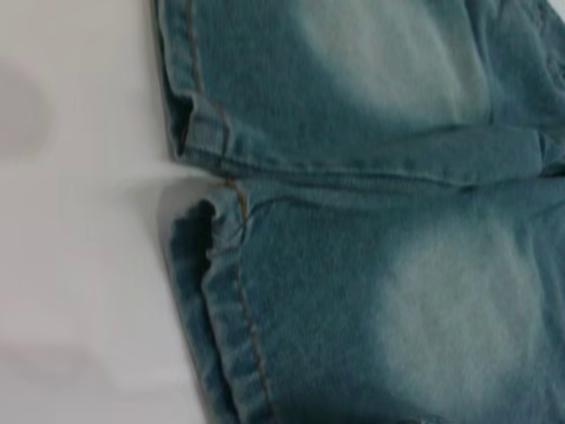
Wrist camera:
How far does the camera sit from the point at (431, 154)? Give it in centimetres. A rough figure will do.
Roughly 24 cm.
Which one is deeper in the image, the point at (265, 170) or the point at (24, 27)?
The point at (265, 170) is deeper.
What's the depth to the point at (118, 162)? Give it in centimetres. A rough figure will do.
18 cm from the camera.
